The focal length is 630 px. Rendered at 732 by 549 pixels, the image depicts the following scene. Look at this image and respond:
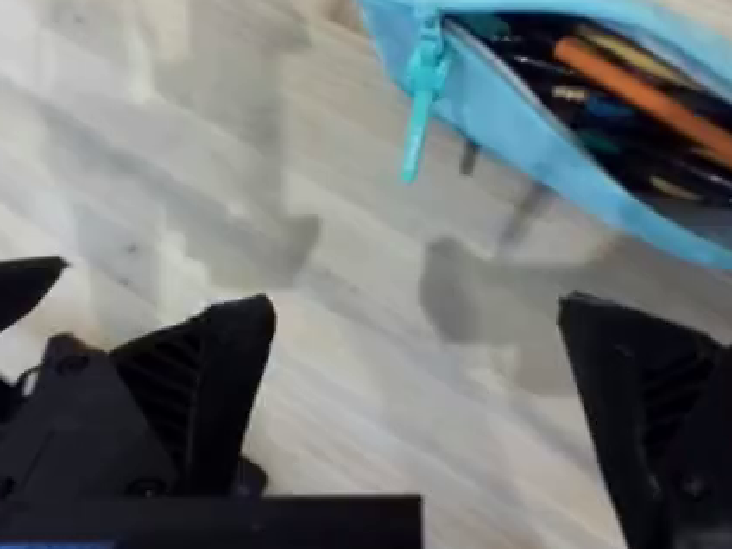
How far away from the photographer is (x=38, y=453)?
0.140m

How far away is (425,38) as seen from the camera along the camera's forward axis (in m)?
0.261

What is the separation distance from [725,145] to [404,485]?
273mm

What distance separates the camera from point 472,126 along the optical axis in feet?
1.029

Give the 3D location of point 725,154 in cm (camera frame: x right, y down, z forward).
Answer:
(15.8, -5.3, 26.6)

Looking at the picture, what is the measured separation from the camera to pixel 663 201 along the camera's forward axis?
0.293 m

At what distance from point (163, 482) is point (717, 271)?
292 mm

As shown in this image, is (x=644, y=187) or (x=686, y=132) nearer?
(x=686, y=132)

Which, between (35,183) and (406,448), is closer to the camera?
(406,448)

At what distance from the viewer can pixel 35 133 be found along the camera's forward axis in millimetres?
481

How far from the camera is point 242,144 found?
0.414 metres

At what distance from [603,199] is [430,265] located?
0.137m

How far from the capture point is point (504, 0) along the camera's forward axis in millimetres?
239

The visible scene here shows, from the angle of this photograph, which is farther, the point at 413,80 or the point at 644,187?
the point at 644,187

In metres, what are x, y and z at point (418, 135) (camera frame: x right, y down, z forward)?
(0.024, -0.062, 0.279)

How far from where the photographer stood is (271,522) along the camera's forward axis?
11.2cm

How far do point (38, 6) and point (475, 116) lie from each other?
345 mm
